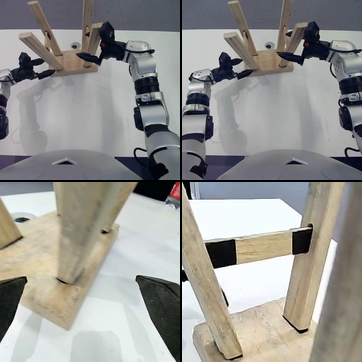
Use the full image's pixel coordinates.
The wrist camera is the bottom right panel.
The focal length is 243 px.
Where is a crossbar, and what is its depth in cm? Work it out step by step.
Location: (261, 246)
Opposite edges: (258, 234), (262, 260)
Size in pixels = sqrt((262 - 258)^2 + (260 - 234)^2) = 26 px
Physical size: about 2.5 cm
Depth = focal length * physical size / size in pixels = 243 * 2.5 / 26 = 23.4 cm
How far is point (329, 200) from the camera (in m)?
0.228
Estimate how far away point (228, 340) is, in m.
0.240
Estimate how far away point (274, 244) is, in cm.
23.6
